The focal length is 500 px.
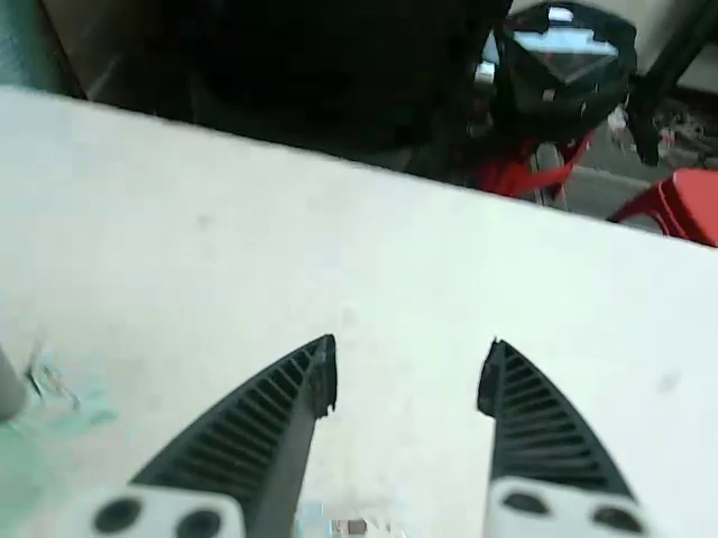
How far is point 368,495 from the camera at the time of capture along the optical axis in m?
0.29

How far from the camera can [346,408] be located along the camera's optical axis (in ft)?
1.05

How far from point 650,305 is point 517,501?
1.337 ft

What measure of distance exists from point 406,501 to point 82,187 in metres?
0.32

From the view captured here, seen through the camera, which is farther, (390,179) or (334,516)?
(390,179)

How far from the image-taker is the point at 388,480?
0.30 meters

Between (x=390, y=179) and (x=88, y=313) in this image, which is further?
(x=390, y=179)

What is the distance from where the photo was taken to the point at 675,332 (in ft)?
1.35

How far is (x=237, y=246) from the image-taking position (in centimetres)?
37.4

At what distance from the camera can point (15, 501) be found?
0.834 feet

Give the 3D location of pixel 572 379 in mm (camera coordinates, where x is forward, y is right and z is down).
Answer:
(366, 147, 80)

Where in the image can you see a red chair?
(673,206)

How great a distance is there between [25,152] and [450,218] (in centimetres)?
33.9

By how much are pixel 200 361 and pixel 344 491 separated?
119 mm

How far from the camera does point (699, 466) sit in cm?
34.8

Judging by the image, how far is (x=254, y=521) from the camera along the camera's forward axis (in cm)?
7.8

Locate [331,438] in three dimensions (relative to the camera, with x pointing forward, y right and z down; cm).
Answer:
(30.6, -2.3, 10.3)
